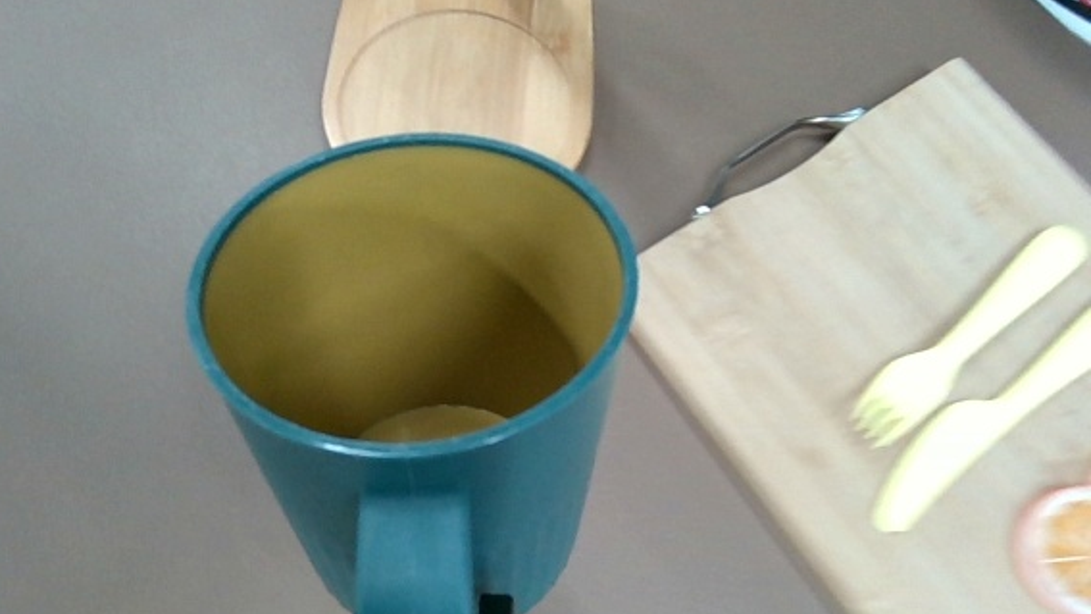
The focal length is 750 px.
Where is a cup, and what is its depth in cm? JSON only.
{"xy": [412, 301], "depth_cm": 18.4}
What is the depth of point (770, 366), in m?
0.34
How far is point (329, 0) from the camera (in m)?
0.41
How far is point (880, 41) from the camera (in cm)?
41.6
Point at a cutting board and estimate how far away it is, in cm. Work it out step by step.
Position in the image: (464, 35)
Opposite edges: (338, 19), (591, 43)
Span in pixels = √((591 − 338)² + (43 − 19)²) = 254 px
Real span ≈ 13.4 cm
Distance from the camera = focal length × real span ÷ span in pixels = 750 × 13.4 ÷ 254 = 39.6 cm
